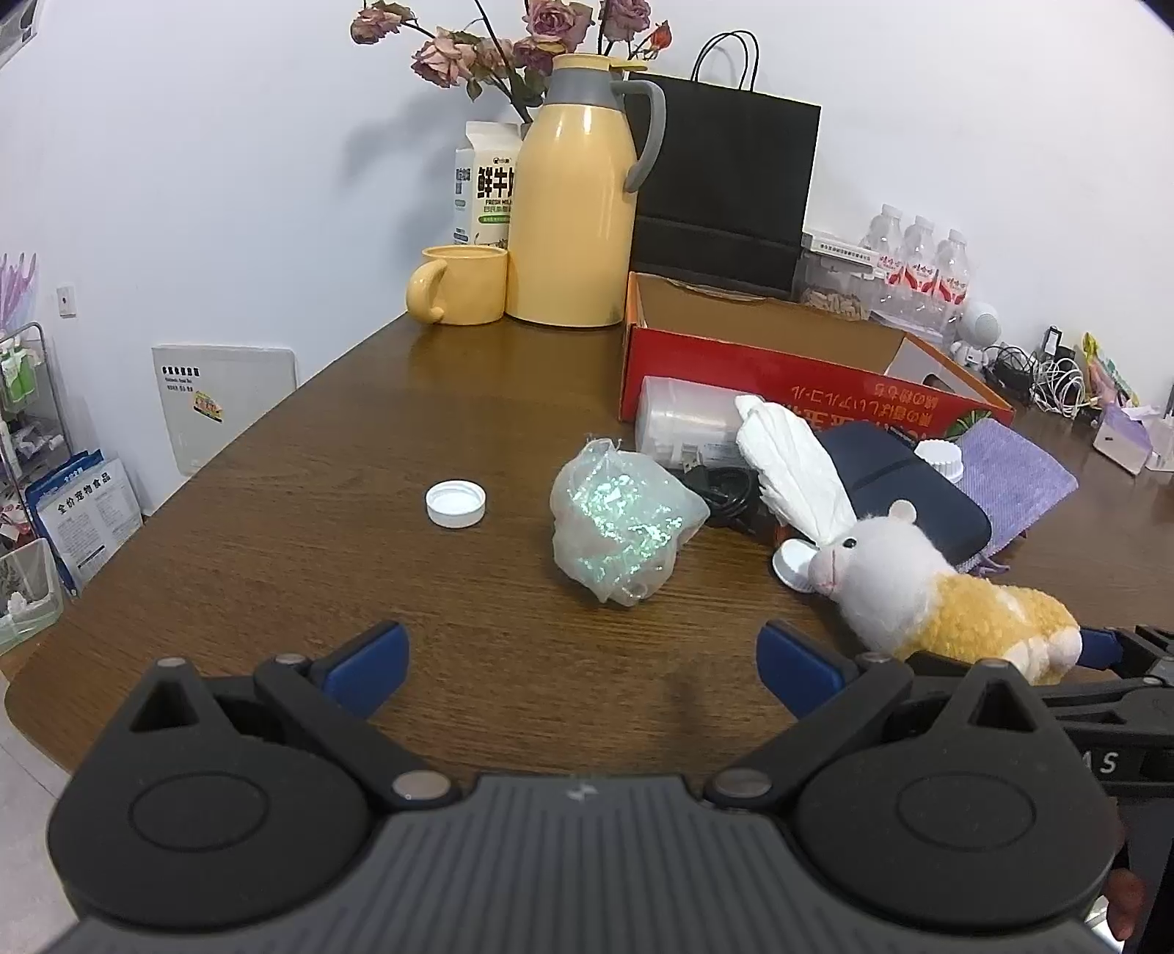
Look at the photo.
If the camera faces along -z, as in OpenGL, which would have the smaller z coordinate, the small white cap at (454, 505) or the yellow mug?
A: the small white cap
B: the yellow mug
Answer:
B
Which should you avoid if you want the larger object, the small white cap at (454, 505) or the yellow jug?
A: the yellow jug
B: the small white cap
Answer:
B
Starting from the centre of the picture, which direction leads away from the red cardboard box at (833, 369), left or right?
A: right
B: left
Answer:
B
